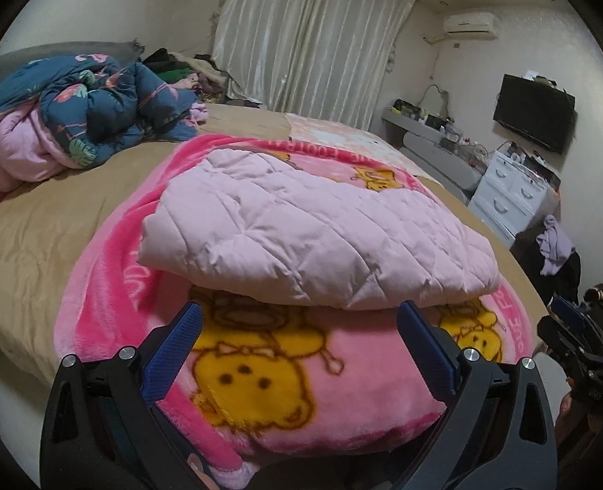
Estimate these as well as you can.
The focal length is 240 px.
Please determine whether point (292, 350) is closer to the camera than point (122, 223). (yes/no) yes
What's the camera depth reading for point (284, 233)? about 25.8 centimeters
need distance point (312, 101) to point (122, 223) about 286.0 centimeters
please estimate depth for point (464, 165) about 150.2 centimeters
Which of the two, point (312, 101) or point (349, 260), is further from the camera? point (312, 101)
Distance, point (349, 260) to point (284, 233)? about 7.7 centimeters
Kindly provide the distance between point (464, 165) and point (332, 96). about 184.0 centimeters
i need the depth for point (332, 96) about 253.3 centimeters
